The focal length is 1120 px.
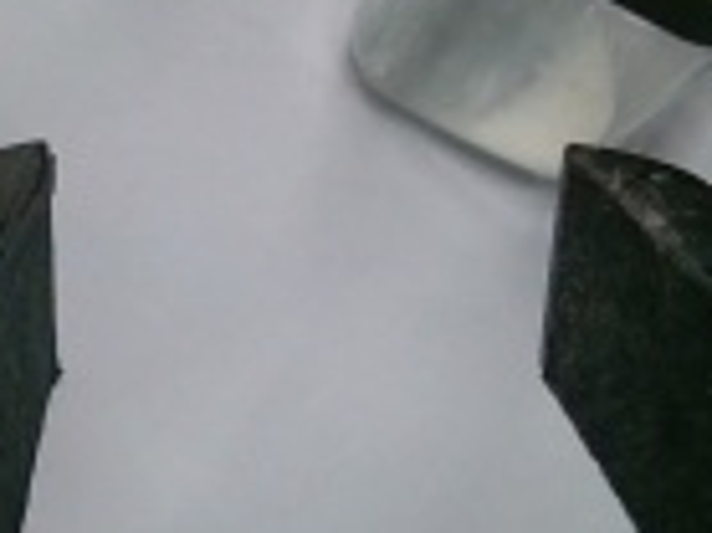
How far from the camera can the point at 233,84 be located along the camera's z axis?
27.6 cm

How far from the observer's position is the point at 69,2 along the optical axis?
26.7cm

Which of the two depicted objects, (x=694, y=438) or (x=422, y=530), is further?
(x=422, y=530)

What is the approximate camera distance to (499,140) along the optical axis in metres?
0.28

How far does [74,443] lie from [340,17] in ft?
0.45

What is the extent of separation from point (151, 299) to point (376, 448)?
6.0 centimetres

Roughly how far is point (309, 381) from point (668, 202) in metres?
0.16

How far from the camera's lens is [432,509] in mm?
251

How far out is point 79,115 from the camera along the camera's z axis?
0.26 metres

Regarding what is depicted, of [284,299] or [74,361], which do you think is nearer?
[74,361]

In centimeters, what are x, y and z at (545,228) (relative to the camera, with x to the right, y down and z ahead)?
(4.7, -1.0, 29.6)

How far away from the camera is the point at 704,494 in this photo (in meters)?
0.08

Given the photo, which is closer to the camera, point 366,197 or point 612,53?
point 612,53

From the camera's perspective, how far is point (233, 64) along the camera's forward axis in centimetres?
27.8

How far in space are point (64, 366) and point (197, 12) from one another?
0.10 metres

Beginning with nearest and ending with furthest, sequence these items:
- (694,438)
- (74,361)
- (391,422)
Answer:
(694,438) → (74,361) → (391,422)

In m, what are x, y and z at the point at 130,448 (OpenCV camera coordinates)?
(-0.047, 0.038, 0.229)

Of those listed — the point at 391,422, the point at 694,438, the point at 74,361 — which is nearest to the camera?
the point at 694,438

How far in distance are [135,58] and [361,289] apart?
0.08 meters

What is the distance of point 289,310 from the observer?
0.26 meters

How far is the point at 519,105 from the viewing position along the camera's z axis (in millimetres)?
272

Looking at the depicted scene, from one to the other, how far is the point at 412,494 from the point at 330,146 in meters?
0.09

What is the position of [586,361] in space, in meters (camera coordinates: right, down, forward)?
(0.020, 0.008, 0.103)
